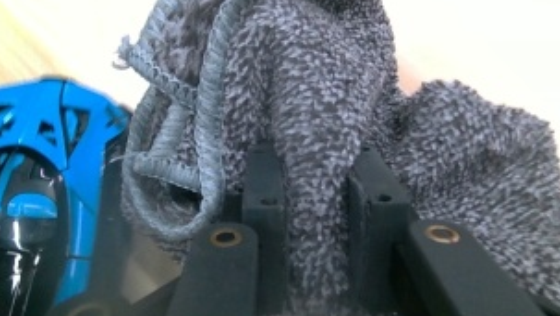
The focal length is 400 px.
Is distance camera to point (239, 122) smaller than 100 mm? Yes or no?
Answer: yes
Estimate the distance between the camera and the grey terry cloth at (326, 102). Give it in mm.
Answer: 82 mm
